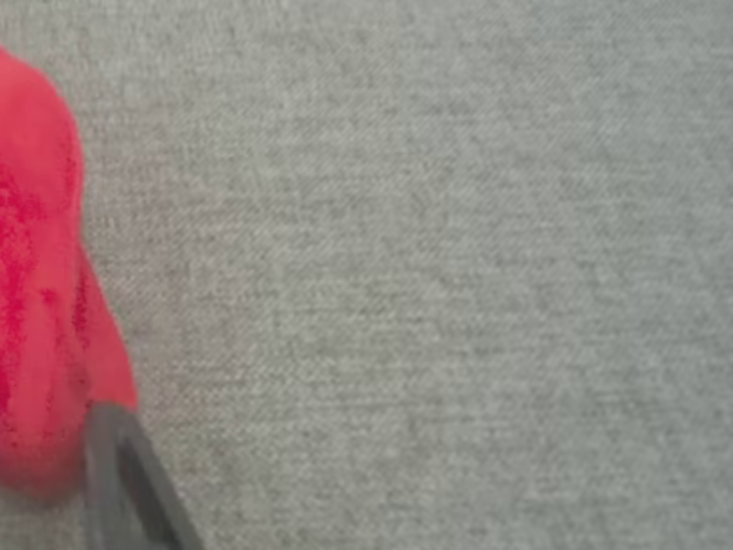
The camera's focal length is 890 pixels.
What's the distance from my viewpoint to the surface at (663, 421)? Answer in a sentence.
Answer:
The surface at (663, 421) appears at a camera distance of 127 mm.
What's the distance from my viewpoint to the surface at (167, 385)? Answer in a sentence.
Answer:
The surface at (167, 385) appears at a camera distance of 113 mm.
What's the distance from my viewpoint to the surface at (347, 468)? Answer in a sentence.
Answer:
The surface at (347, 468) appears at a camera distance of 112 mm.
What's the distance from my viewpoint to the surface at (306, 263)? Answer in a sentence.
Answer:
The surface at (306, 263) appears at a camera distance of 130 mm.
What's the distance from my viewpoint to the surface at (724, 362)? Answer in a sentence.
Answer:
The surface at (724, 362) appears at a camera distance of 135 mm.
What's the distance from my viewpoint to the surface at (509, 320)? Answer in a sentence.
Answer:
The surface at (509, 320) appears at a camera distance of 131 mm.
